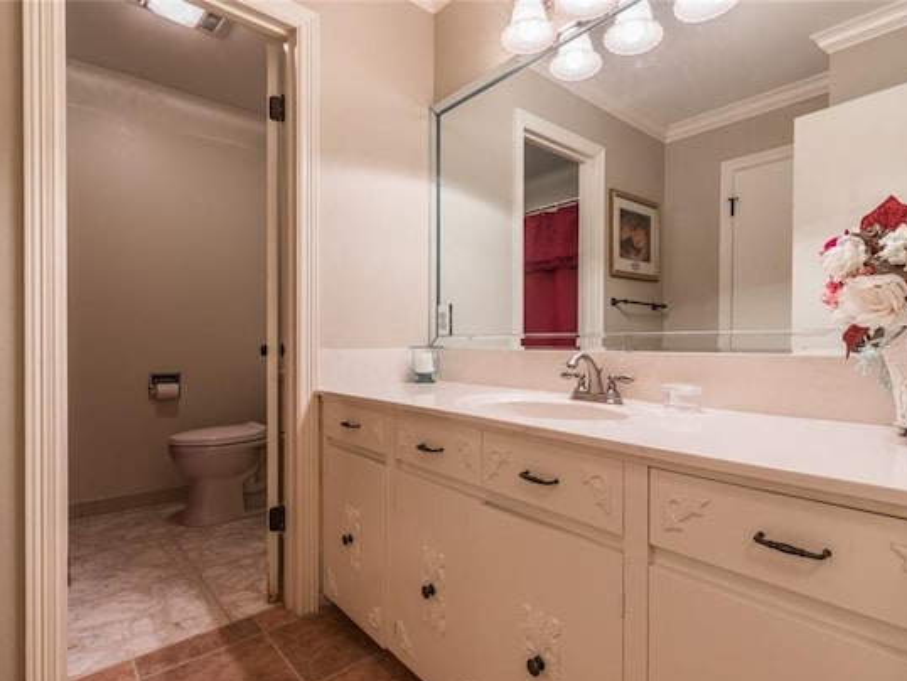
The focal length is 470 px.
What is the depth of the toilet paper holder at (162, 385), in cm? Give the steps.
Endpoints: (147, 386), (181, 386)
Actual span ≈ 19.0 cm
Apparent span = 181 - 147 = 34 px
Depth = focal length * actual span / apparent span = 470 * 19.0 / 34 = 262.6 cm
